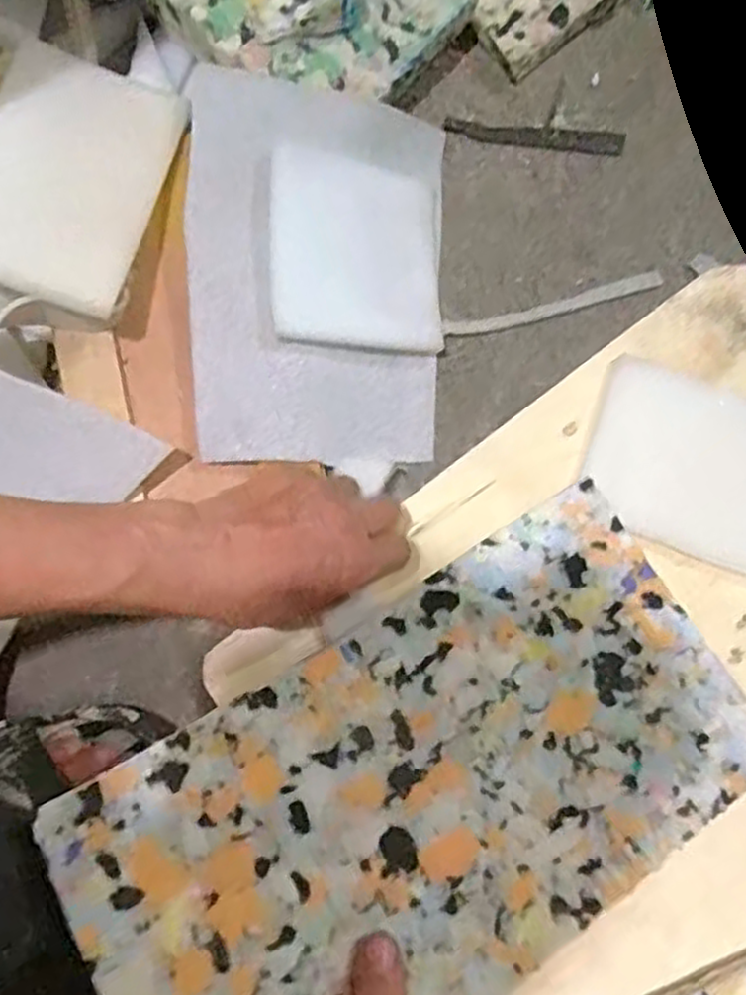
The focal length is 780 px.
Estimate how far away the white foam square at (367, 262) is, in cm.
50.9
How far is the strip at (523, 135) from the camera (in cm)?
56.0
